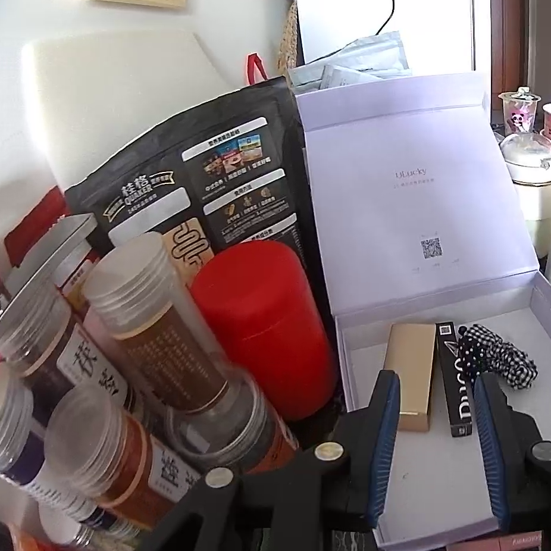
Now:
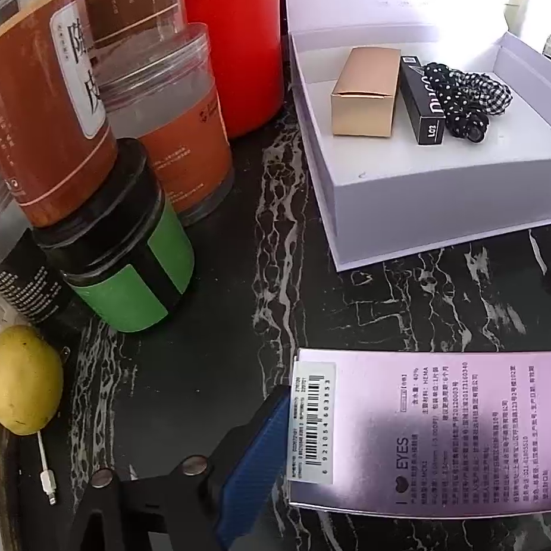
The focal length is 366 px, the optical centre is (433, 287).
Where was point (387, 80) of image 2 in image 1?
[421, 387]
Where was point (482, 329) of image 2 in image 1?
out of view
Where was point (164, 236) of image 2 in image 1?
[267, 545]
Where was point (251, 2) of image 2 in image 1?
[289, 334]
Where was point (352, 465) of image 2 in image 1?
out of view
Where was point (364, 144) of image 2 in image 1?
[407, 439]
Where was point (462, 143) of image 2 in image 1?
hidden
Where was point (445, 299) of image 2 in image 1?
out of view
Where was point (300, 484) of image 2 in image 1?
out of view
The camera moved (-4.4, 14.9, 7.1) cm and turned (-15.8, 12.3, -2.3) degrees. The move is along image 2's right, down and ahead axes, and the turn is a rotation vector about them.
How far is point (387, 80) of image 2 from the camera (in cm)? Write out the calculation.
In image 1: (421, 387)
Lens distortion: too large to triangulate
Estimated depth ~ 23.4 cm
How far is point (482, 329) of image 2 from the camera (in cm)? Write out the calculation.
In image 1: out of view, so can't triangulate
Estimated depth ~ 18.5 cm
